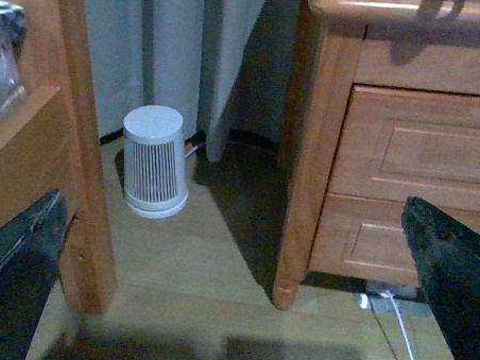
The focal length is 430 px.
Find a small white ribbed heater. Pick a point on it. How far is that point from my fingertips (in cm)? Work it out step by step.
Where the fingertips would meet: pixel (232, 208), depth ≈ 10.2 cm
Small white ribbed heater: pixel (154, 160), depth ≈ 78.3 cm
Forward = object depth − fingertip depth = 78.3 − 10.2 = 68.1 cm
Right of the fingertips ≈ -8.4 cm
Down from the fingertips ≈ 5.5 cm
Distance = √(forward² + right² + down²) = √(68.1² + (-8.4)² + 5.5²) = 68.8 cm
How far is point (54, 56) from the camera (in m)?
0.411
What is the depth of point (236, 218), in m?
0.824
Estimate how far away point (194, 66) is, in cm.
86.4
